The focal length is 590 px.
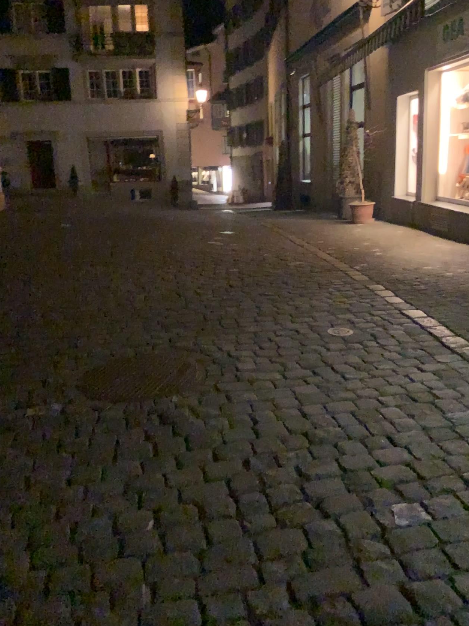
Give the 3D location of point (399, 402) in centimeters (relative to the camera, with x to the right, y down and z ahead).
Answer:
(87, 47, 314)

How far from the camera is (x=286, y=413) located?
3.08m

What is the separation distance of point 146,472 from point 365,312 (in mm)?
2668

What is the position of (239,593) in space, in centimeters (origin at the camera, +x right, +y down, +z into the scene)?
(1, 88, 191)

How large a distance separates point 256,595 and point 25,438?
1.48m

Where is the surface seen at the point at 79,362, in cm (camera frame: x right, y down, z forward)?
(-99, 31, 380)

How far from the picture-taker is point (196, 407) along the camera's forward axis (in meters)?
3.16

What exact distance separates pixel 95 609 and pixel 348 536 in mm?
873

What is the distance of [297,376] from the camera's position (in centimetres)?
353

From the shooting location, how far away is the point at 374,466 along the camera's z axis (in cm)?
254

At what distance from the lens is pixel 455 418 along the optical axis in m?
2.92

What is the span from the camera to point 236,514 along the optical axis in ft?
7.52

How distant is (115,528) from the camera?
7.33ft

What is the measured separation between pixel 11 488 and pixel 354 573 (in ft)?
4.65

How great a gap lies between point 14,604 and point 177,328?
2673 mm

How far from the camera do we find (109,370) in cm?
365

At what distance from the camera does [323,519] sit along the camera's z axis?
87.2 inches

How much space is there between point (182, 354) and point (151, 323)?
0.74 m
